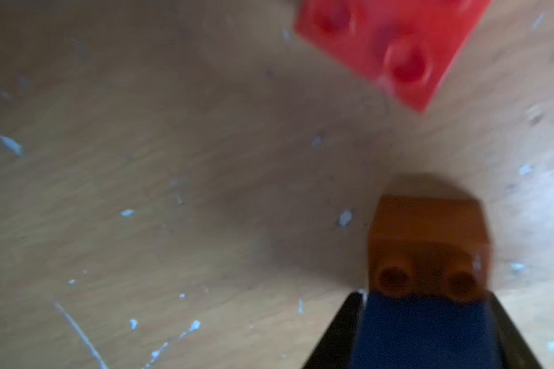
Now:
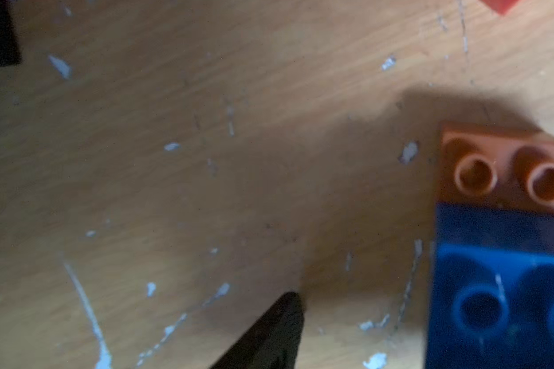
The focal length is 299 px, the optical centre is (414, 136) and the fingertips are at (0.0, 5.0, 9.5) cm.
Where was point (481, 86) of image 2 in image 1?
[409, 160]
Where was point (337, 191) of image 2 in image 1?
[283, 249]
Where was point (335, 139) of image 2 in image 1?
[275, 207]
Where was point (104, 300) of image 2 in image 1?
[97, 332]
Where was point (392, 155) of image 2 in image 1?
[330, 220]
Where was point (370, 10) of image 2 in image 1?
[292, 91]
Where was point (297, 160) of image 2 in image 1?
[243, 225]
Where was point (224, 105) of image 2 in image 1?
[168, 178]
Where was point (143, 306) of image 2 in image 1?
[130, 336]
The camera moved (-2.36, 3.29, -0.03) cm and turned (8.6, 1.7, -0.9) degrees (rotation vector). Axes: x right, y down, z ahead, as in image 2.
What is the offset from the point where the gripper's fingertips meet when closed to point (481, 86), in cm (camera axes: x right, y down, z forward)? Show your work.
Match in image 1: (409, 160)
Lens distortion: small
With the camera's turn undone = (409, 160) rotated by (-8.6, -1.7, 0.9) degrees = (399, 206)
Shift in y = 206 - 86 = 120 px
Pixels from centre = 206 - 136 = 70 px
Depth = (focal length * move down - pixels from centre * move ahead) / shift = (299 * 3.29 - 70 * (-0.03)) / 120 = (983.71 - (-2.1)) / 120 = 985.81 / 120 = 8.2 cm
Right of the camera = (x - centre x) * depth / focal length = (481 - 414) * 8.2 / 299 = 1.8 cm
Down from the camera = (y - centre y) * depth / focal length = (86 - 136) * 8.2 / 299 = -1.4 cm
Offset = (right, down, depth) - fingertips = (1.8, -1.4, 8.2) - (0.0, 5.0, 9.5) = (1.8, -6.4, -1.3) cm
Would closing now pinch that exact spot? no
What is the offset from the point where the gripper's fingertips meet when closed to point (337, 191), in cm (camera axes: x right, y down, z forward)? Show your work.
Match in image 1: (283, 249)
Lens distortion: small
With the camera's turn undone = (283, 249) rotated by (-8.6, -1.7, 0.9) degrees = (260, 304)
Shift in y = 304 - 191 = 113 px
Pixels from centre = 304 - 136 = 168 px
Depth = (focal length * move down - pixels from centre * move ahead) / shift = (299 * 3.29 - 168 * (-0.03)) / 113 = (983.71 - (-5.04)) / 113 = 988.75 / 113 = 8.8 cm
Right of the camera = (x - centre x) * depth / focal length = (337 - 414) * 8.8 / 299 = -2.3 cm
Down from the camera = (y - centre y) * depth / focal length = (191 - 136) * 8.8 / 299 = 1.6 cm
Offset = (right, down, depth) - fingertips = (-2.3, 1.6, 8.8) - (0.0, 5.0, 9.5) = (-2.3, -3.4, -0.7) cm
Would closing now pinch that exact spot? no
